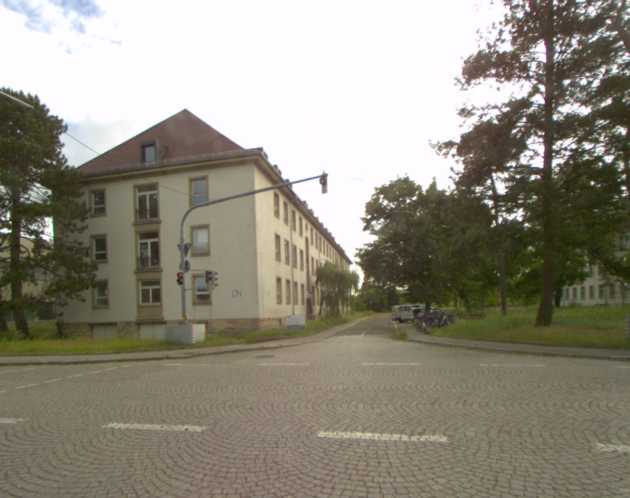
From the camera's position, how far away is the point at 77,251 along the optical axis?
27212 millimetres

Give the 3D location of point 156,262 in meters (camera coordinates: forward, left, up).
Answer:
(31.53, 12.91, -1.10)

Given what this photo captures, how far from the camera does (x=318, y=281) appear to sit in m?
44.7

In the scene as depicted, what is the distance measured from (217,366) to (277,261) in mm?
20292

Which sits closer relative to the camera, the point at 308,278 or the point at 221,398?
the point at 221,398

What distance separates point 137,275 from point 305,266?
59.4 ft

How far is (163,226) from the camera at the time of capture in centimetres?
2865

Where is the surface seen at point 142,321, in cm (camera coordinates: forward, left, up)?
(2803, 1280, -531)

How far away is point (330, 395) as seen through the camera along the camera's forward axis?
24.1 ft

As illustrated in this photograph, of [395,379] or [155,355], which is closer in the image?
[395,379]

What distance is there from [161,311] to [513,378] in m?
24.8

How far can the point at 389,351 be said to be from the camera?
49.6 ft

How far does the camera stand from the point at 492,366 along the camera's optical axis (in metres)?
11.0

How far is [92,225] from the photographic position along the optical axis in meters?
29.9

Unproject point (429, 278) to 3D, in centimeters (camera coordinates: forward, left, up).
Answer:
(3294, -923, -252)

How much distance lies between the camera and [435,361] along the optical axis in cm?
1215

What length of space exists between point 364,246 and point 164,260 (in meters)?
16.8

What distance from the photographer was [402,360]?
12.5m

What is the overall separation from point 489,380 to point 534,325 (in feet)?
50.0

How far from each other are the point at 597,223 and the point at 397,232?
15499mm

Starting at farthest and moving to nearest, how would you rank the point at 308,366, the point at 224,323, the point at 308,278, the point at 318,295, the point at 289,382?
1. the point at 318,295
2. the point at 308,278
3. the point at 224,323
4. the point at 308,366
5. the point at 289,382

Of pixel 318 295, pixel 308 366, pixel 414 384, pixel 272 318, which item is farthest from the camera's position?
pixel 318 295

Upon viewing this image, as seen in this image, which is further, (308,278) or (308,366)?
(308,278)
